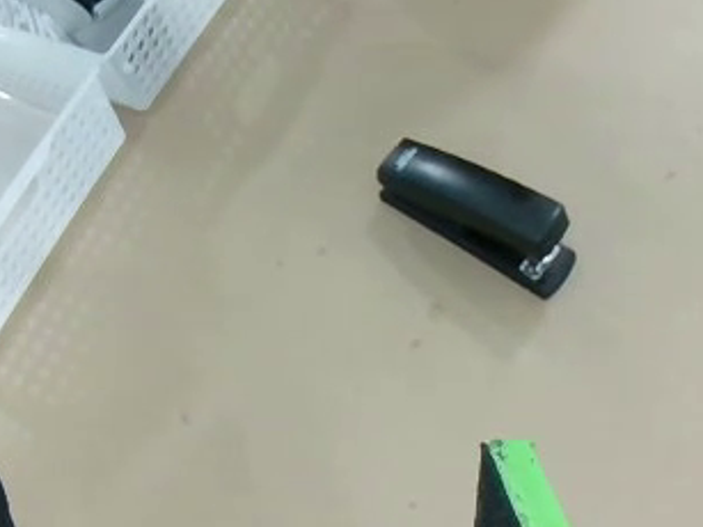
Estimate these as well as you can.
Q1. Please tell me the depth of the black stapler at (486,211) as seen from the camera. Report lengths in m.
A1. 0.424 m

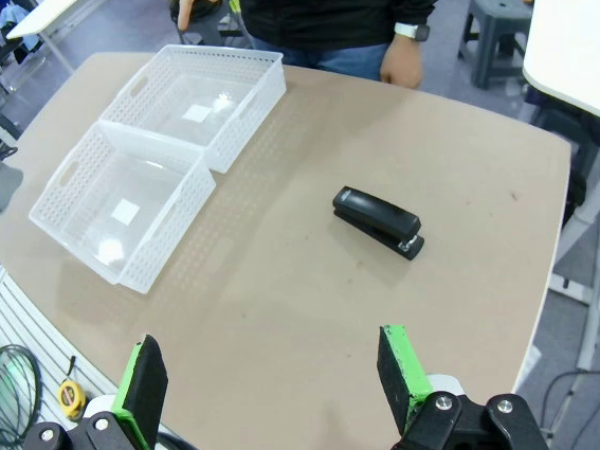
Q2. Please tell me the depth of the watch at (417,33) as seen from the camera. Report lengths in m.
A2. 0.551 m

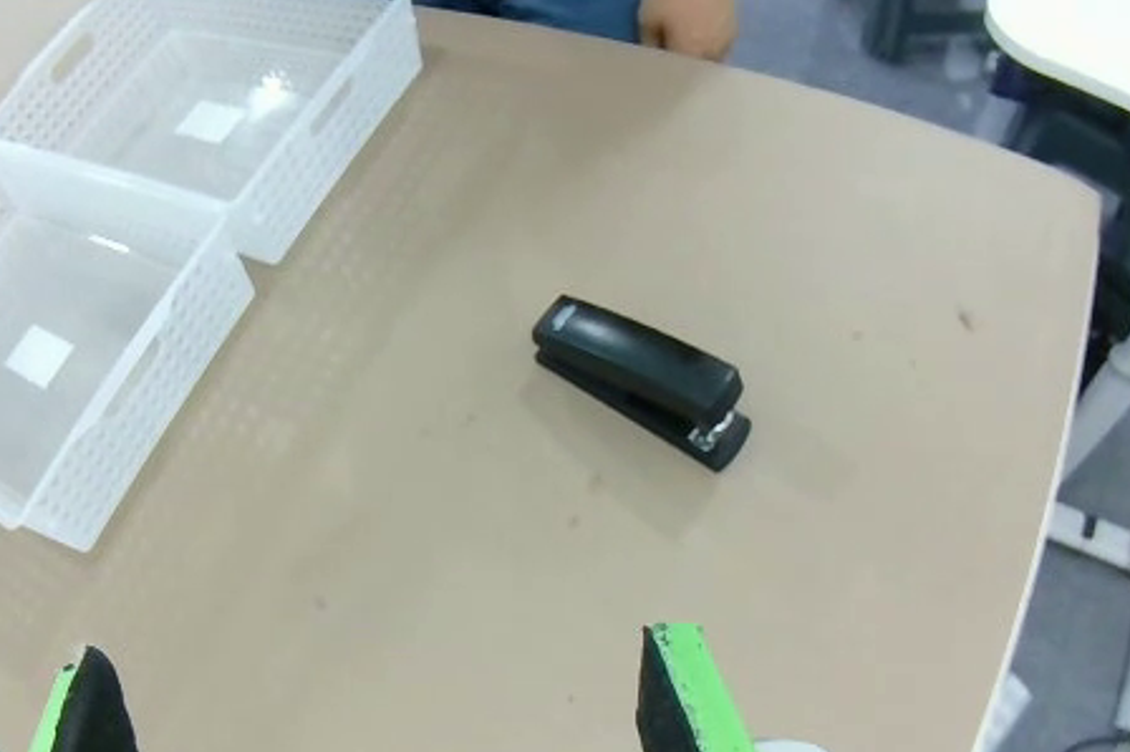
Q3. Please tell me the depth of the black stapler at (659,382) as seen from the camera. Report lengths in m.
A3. 0.421 m

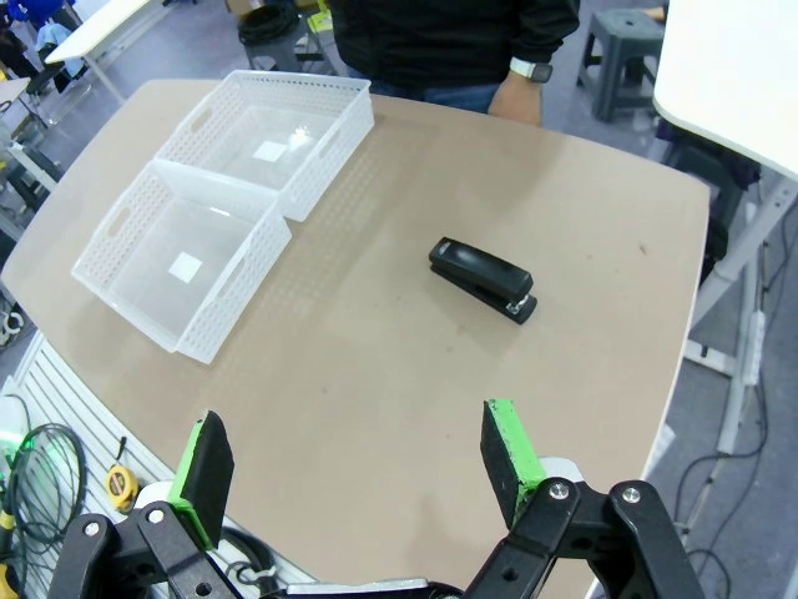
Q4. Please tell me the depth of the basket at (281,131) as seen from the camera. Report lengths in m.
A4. 0.654 m

